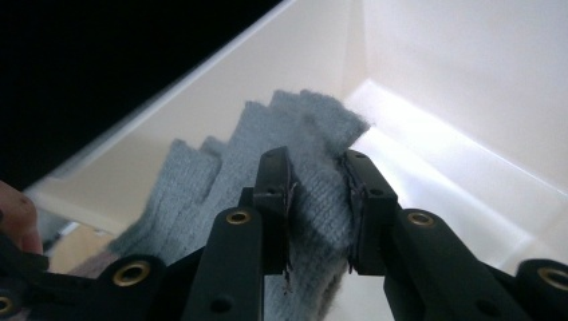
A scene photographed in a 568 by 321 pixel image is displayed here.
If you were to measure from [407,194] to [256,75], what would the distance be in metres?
0.165

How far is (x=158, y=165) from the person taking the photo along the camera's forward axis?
0.217m

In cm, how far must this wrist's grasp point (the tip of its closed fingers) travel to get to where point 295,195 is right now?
2.2

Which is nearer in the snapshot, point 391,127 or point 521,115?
point 521,115

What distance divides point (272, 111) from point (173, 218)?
67mm

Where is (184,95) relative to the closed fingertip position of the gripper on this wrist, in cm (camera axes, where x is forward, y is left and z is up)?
(8.6, 7.7, 5.1)

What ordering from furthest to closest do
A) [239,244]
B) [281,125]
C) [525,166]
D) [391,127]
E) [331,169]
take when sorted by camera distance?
[391,127] → [525,166] → [281,125] → [331,169] → [239,244]

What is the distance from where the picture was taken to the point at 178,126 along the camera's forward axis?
8.25 inches

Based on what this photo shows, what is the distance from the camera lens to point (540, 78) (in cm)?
18.2

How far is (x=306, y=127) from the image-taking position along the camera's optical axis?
0.362ft

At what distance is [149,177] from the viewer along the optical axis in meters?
0.218

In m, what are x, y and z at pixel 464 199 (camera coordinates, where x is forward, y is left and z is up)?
(0.241, -0.150, -0.033)

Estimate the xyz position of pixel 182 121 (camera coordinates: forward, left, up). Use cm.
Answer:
(20.9, 7.2, 2.8)

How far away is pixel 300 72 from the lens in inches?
10.11

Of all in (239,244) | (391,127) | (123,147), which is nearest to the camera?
(239,244)

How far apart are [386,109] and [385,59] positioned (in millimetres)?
50

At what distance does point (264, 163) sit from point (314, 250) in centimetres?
3.1

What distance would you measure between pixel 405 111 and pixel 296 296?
0.258 metres

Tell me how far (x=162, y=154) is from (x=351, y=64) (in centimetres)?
20.0

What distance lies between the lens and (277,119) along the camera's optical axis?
4.73 inches

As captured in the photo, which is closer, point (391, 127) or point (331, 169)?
point (331, 169)

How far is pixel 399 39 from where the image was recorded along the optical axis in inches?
9.86

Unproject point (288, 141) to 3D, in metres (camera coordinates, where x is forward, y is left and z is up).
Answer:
(0.110, -0.002, 0.007)

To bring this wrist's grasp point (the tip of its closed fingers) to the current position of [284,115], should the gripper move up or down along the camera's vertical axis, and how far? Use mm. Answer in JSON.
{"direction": "up", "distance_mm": 25}

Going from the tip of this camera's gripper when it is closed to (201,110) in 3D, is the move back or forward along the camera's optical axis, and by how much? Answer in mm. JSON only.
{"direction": "forward", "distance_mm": 101}

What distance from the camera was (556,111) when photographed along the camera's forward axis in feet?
0.619

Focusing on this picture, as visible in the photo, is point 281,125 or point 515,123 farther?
point 515,123
